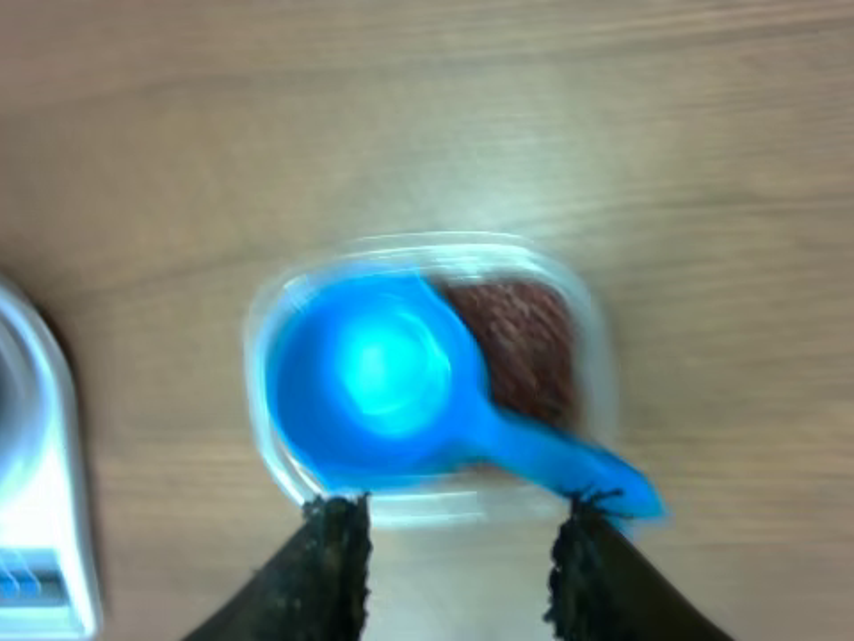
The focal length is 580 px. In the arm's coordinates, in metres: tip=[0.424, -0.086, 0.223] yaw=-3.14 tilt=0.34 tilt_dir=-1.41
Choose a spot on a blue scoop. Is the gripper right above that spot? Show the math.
Blue scoop: pixel (383, 412)
Going straight down, the gripper lands at: (495, 355)
Error right in the picture ~ -0.053 m
Error up in the picture ~ -0.027 m
Picture right, in the arm's axes = (cos(yaw), sin(yaw)) = (cos(-3.14), sin(-3.14)) = (-1.000, -0.002)
Picture up, in the arm's axes = (-sin(yaw), cos(yaw)) = (0.002, -1.000)
Move = error right * picture right + error up * picture up = -0.053 * (-1.000, -0.002) + (-0.027) * (0.002, -1.000) = (0.053, 0.027) m
Target = tip + move = (0.424, -0.086) + (0.053, 0.027) = (0.477, -0.059) m
Length of the move = sqrt(0.053**2 + 0.027**2) = 0.059 m
Lined up (within 0.02 m)? 0.059 >= 0.02, so no
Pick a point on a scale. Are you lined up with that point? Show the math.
Scale: pixel (0, 551)
Going straight down, the gripper lands at: (495, 355)
Error right in the picture ~ -0.292 m
Error up in the picture ~ -0.128 m
Picture right, in the arm's axes = (cos(yaw), sin(yaw)) = (cos(-3.14), sin(-3.14)) = (-1.000, -0.002)
Picture up, in the arm's axes = (-sin(yaw), cos(yaw)) = (0.002, -1.000)
Move = error right * picture right + error up * picture up = -0.292 * (-1.000, -0.002) + (-0.128) * (0.002, -1.000) = (0.292, 0.129) m
Target = tip + move = (0.424, -0.086) + (0.292, 0.129) = (0.716, 0.043) m
Length of the move = sqrt(0.292**2 + 0.129**2) = 0.319 m
Lined up (within 0.02 m)? 0.319 >= 0.02, so no
